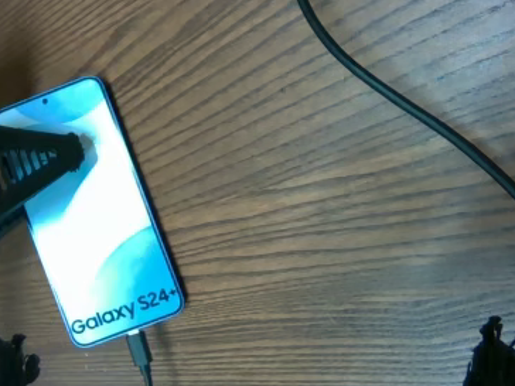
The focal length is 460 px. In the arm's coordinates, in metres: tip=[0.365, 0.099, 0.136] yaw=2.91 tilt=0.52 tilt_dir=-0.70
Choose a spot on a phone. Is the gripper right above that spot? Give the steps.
Phone: at (91, 215)
Going straight down, the gripper lands at: (388, 211)
Error right in the image ≈ -0.177 m
Error up in the image ≈ -0.019 m
Image right, in the arm's axes = (cos(yaw), sin(yaw)) = (cos(2.91), sin(2.91)) = (-0.973, 0.230)
Image up, in the arm's axes = (-sin(yaw), cos(yaw)) = (-0.230, -0.973)
Move = error right · image right + error up · image up = -0.177 · (-0.973, 0.230) + (-0.019) · (-0.230, -0.973) = (0.177, -0.022) m
Target = tip + move = (0.365, 0.099) + (0.177, -0.022) = (0.542, 0.077) m
Distance to move = √(0.177² + (-0.022)²) = 0.178 m
Lined up (within 0.02 m)? 0.178 ≥ 0.02, so no
